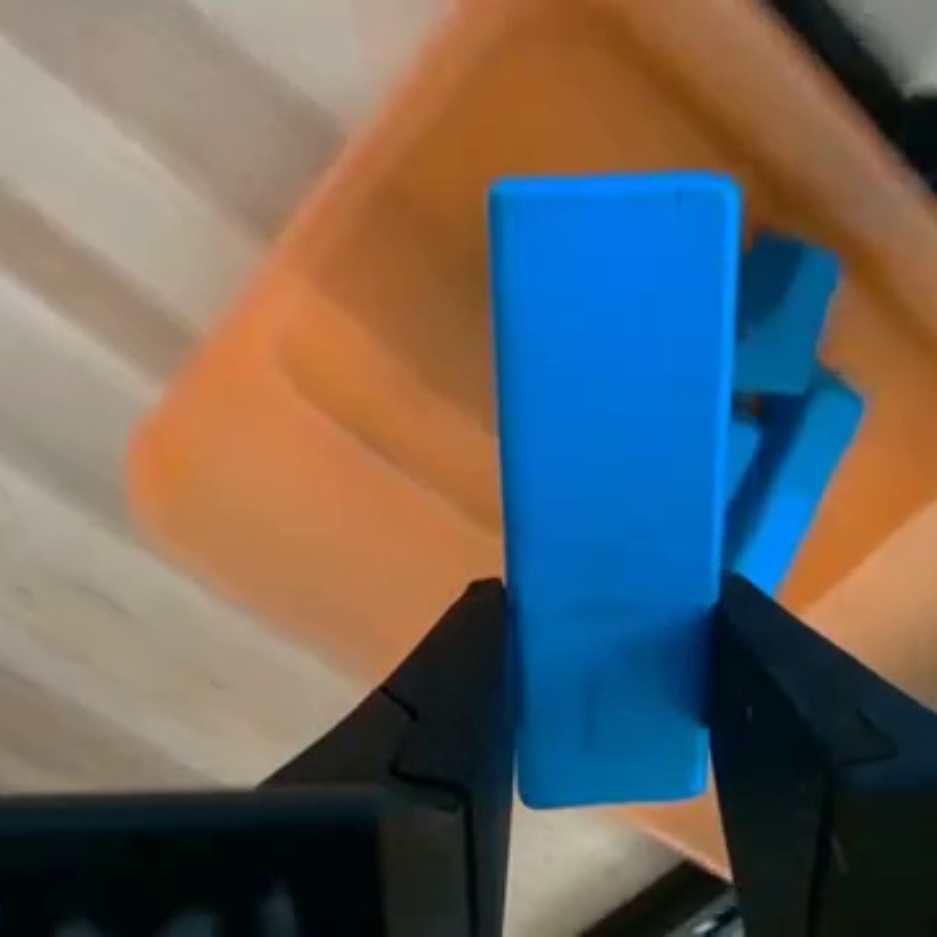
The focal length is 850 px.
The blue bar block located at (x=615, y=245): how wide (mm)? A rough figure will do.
The estimated width of the blue bar block located at (x=615, y=245) is 23 mm.
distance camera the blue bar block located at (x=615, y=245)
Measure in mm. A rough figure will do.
From the look of it, the blue bar block located at (x=615, y=245) is 79 mm from the camera.
